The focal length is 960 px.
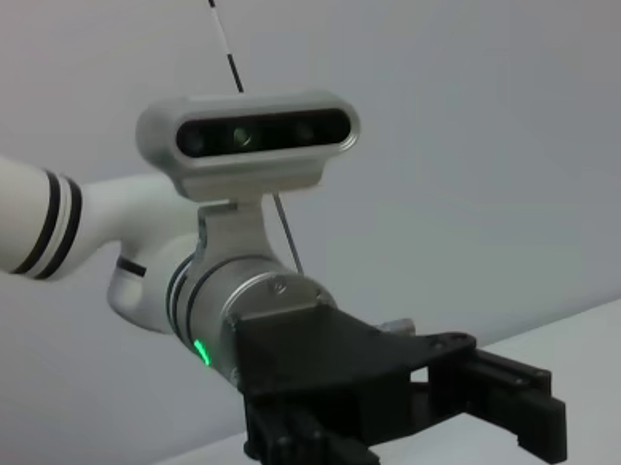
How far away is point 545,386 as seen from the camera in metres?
0.34

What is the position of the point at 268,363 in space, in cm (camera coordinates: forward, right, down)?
(36.8, -1.6, 5.0)

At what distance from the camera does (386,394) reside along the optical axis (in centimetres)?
34.3

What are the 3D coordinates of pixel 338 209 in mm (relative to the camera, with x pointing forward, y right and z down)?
(832, 24, -20)

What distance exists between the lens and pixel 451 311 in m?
0.85

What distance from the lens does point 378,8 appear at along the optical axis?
805mm

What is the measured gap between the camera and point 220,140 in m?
0.40

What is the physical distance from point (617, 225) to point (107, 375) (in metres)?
0.47

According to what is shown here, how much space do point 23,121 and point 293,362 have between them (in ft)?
1.61

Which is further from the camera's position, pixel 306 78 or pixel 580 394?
pixel 306 78

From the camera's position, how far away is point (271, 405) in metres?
0.34

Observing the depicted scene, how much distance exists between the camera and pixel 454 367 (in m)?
0.36

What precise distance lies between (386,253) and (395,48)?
0.18 meters

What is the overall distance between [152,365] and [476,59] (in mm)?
379

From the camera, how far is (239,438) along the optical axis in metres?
0.81

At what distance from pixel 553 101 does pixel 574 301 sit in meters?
0.18

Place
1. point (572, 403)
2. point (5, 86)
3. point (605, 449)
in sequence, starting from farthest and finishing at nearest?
point (5, 86) > point (572, 403) > point (605, 449)

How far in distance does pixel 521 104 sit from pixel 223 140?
0.48 meters

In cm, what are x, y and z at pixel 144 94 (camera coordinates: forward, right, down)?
(79.1, -13.2, -11.0)

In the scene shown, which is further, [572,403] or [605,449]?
[572,403]

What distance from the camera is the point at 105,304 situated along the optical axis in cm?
81.0

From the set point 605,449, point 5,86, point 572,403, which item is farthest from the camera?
point 5,86

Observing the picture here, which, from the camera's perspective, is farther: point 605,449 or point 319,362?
point 605,449
